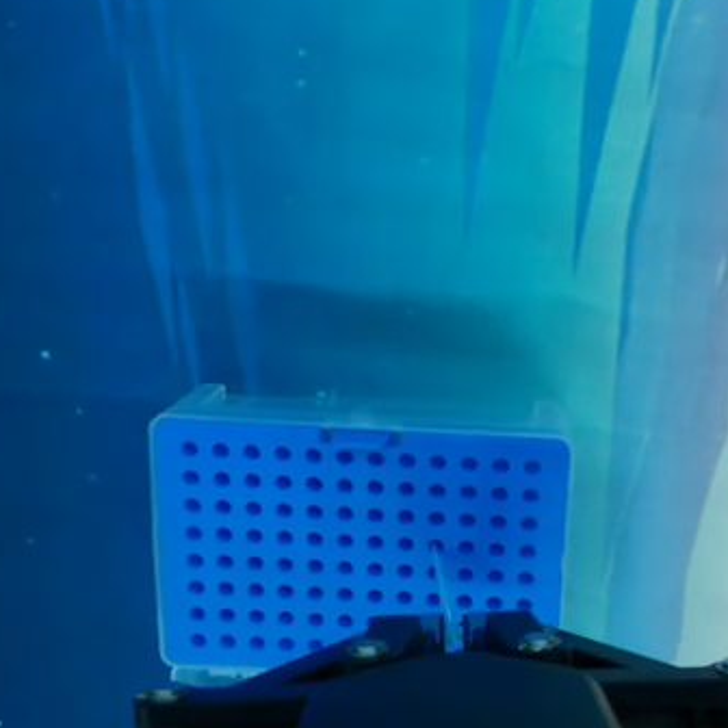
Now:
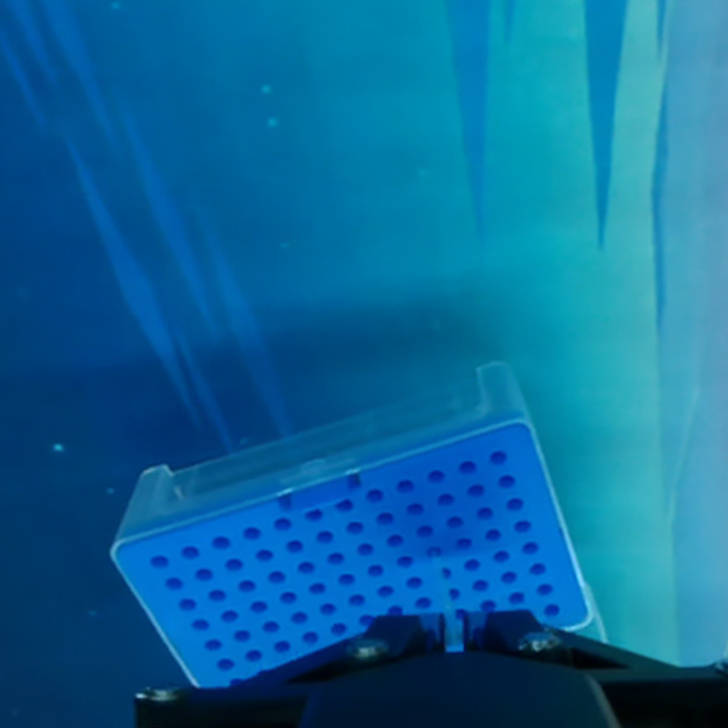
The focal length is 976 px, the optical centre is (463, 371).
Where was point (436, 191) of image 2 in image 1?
[432, 181]
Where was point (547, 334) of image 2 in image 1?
[512, 346]
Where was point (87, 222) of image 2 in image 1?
[126, 144]
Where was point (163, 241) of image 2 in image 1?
[185, 176]
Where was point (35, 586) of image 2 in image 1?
out of view
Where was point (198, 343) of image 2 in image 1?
[192, 281]
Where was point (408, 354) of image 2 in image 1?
[379, 335]
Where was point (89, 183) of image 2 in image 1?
[137, 110]
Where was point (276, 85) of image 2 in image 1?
[312, 56]
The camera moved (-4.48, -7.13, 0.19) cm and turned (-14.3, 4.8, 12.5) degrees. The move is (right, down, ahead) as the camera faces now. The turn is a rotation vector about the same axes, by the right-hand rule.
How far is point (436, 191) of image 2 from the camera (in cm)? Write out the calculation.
Same point in image 1: (432, 181)
Lens distortion: small
Without the rotation = (432, 181) rotated by (14.3, -4.8, -12.5) degrees = (271, -69)
Disparity in y = -69 − 191 = -260 px
Pixels from centre = -69 − 371 = -440 px
Depth = (focal length × move down − pixels from centre × move ahead) / disparity = (976 × (-7.13) − (-440) × 0.19) / (-260) = (-6958.88 − (-83.6)) / (-260) = -6875.28 / (-260) = 26.4 cm
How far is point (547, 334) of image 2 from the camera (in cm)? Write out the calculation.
Same point in image 1: (512, 346)
Lens distortion: small
Without the rotation = (512, 346) rotated by (14.3, -4.8, -12.5) degrees = (397, 96)
Disparity in y = 96 − 334 = -238 px
Pixels from centre = 96 − 371 = -275 px
Depth = (focal length × move down − pixels from centre × move ahead) / disparity = (976 × (-7.13) − (-275) × 0.19) / (-238) = (-6958.88 − (-52.25)) / (-238) = -6906.63 / (-238) = 29.0 cm
